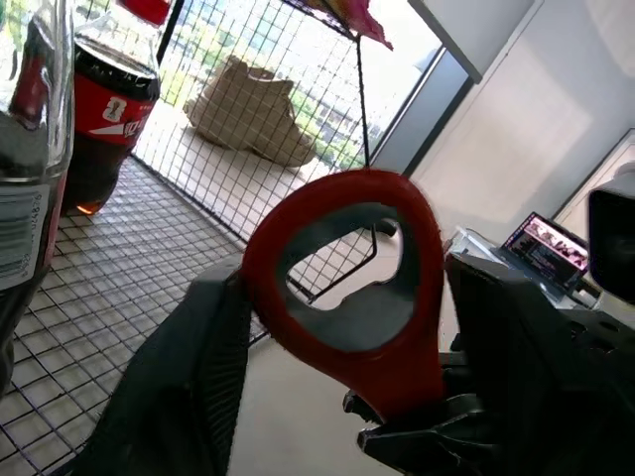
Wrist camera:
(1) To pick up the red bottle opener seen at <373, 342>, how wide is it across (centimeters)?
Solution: 4.2 centimeters
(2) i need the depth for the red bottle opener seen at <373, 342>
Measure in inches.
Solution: 3.5 inches
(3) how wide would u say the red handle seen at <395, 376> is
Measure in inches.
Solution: 1.6 inches
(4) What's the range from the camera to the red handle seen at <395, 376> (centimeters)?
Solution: 9.2 centimeters
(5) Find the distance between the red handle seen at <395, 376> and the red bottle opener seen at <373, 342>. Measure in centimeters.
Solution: 1.0 centimeters
